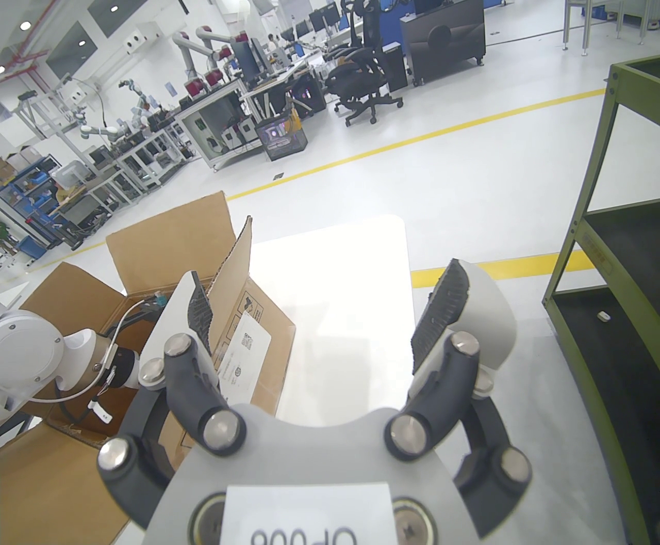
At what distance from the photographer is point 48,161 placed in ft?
12.897

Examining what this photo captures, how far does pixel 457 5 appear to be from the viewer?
2.267 meters

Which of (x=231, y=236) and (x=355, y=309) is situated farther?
(x=355, y=309)

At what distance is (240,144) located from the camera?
351.8cm

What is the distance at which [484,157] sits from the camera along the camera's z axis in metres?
1.596

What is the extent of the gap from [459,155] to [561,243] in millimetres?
980

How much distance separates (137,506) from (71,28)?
7.476 m

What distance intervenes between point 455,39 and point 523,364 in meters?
3.352

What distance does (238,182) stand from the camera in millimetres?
3065

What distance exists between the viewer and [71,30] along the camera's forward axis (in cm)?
395.8

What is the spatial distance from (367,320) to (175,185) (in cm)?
469.5

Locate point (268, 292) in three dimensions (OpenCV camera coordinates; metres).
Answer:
(-0.114, 0.063, 0.547)

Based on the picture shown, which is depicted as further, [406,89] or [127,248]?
[406,89]

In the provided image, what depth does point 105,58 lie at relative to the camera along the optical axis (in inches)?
169.91

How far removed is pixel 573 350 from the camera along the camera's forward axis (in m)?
0.627

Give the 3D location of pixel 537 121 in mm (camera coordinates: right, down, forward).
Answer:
(1563, -1020, 1610)

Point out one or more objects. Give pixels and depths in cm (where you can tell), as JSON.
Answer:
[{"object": "box", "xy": [166, 243], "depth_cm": 38.9}, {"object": "green cart", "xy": [593, 258]}]

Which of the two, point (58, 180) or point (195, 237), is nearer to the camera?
point (195, 237)
